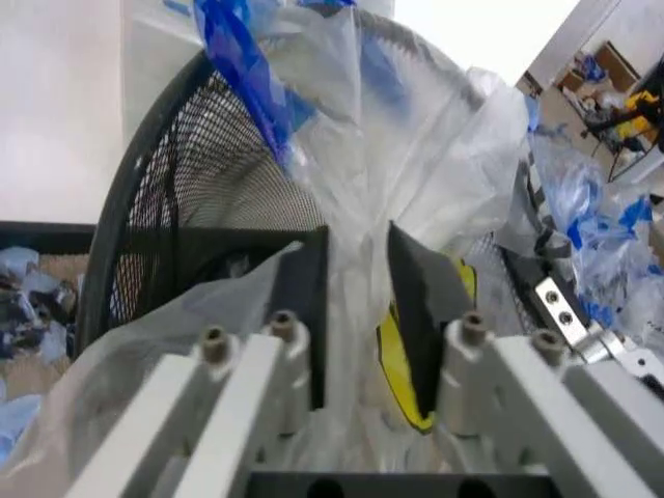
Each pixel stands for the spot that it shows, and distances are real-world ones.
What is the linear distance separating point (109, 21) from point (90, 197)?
0.199m

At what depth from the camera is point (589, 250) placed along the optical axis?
896 mm

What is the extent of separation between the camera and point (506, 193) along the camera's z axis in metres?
0.166

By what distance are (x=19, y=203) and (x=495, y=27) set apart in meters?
0.687

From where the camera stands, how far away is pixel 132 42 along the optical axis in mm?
294

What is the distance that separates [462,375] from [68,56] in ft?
1.367

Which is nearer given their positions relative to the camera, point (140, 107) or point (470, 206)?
point (470, 206)

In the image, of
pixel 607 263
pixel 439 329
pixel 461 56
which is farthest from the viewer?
pixel 607 263

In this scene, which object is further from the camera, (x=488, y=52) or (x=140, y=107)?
(x=488, y=52)

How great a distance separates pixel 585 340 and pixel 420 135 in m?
0.116

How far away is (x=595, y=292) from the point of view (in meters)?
0.857

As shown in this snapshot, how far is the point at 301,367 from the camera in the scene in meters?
0.086

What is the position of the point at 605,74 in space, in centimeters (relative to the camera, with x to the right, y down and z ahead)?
(254.5, -123.6, 309.5)

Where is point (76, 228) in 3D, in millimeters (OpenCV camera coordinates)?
(-358, -25, 474)

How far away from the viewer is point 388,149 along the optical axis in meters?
0.156

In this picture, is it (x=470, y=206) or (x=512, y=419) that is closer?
(x=512, y=419)

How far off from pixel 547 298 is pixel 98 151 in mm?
471

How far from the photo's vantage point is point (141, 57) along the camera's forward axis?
30.2 cm

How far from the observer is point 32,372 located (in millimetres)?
422

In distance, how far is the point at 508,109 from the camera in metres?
0.168

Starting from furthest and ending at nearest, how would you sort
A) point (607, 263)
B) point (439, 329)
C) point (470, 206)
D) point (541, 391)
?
point (607, 263) → point (470, 206) → point (439, 329) → point (541, 391)

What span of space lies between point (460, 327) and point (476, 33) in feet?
1.772

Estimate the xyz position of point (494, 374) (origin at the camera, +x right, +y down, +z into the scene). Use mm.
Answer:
(36, 20, 74)
